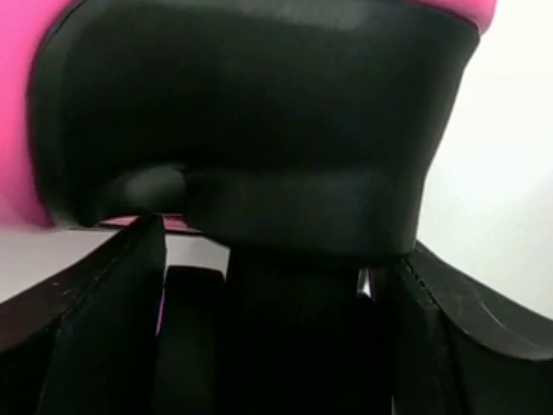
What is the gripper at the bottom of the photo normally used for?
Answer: It is normally used for grasping and holding objects.
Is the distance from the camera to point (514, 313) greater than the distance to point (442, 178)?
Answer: no
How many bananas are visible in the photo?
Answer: There are no bananas visible in the photo.
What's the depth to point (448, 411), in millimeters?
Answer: 78
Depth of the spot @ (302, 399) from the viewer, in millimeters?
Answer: 114
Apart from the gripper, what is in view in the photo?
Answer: A black and pink object, pale background
